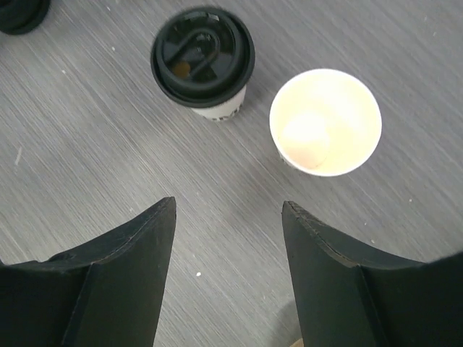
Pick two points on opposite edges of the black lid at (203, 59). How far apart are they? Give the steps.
Physical size ≈ 7.3 cm
Opposite edges: (176, 17), (223, 90)
Size in the image = √((223 - 176)² + (90 - 17)²) = 87 px
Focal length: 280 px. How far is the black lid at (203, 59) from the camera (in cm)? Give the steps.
Distance from the camera = focal length · physical size / size in the image = 280 · 7.3 / 87 = 23.5 cm
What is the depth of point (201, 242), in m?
0.340
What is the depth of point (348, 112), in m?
0.263
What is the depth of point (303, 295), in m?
0.106
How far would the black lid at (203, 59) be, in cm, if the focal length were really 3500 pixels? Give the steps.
Distance from the camera = focal length · physical size / size in the image = 3500 · 7.3 / 87 = 293.7 cm
